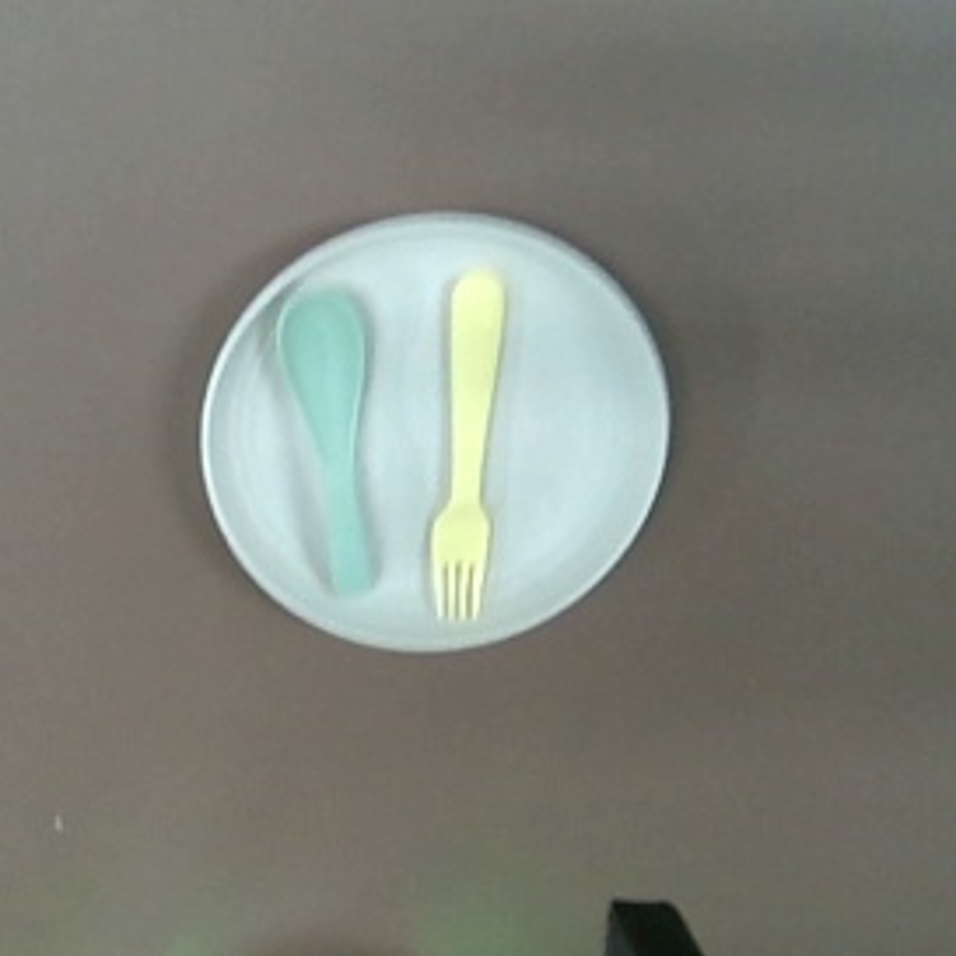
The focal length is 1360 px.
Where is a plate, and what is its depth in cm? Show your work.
Location: (583, 414)
Edge pixels: (201, 432), (667, 432)
Size in pixels = 667 - 201 = 466 px
True size: about 20.3 cm
Distance = focal length * true size / size in pixels = 1360 * 20.3 / 466 = 59.2 cm
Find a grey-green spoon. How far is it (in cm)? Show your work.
Location: (320, 334)
Edge pixels: (320, 291), (328, 547)
Size in pixels = sqrt((328 - 320)^2 + (547 - 291)^2) = 256 px
True size: about 11.8 cm
Distance = focal length * true size / size in pixels = 1360 * 11.8 / 256 = 62.7 cm
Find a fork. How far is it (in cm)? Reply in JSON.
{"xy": [474, 306], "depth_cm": 57.1}
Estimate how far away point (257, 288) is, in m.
0.576
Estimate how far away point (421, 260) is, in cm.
56.9
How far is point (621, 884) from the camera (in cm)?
69.6
